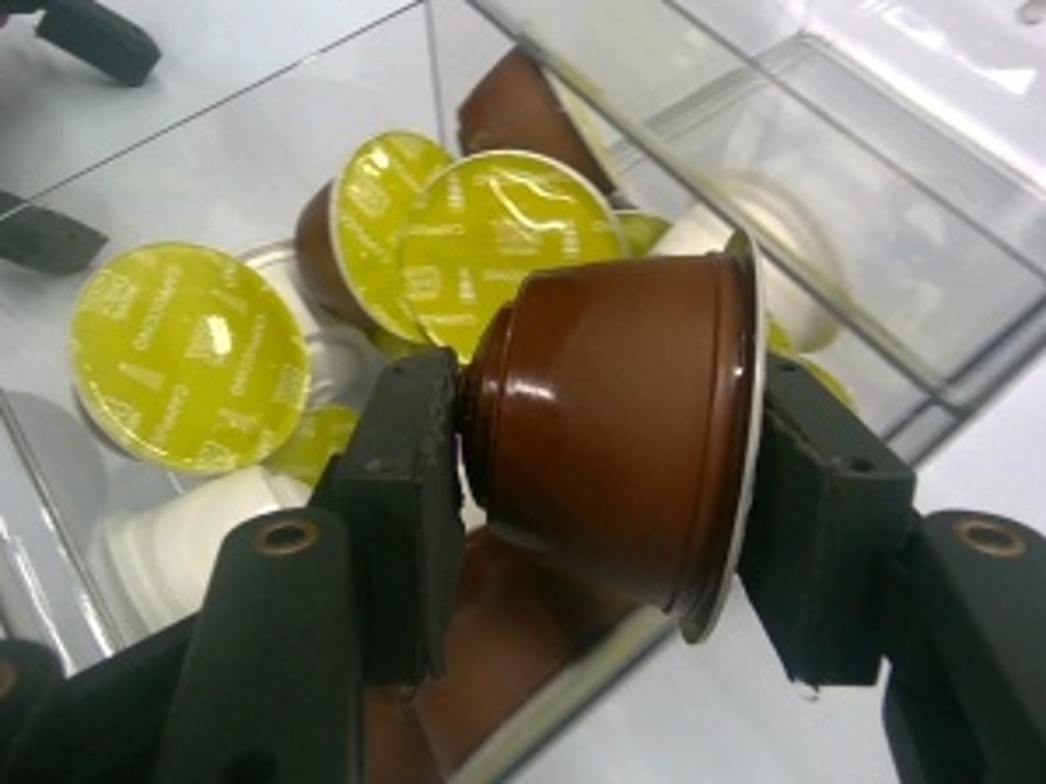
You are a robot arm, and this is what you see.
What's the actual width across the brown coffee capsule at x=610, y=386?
3.5cm

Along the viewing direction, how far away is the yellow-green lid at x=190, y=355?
16.3cm

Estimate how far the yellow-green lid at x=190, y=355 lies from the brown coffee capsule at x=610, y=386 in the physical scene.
11.2cm

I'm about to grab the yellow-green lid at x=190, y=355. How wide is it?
5.0cm

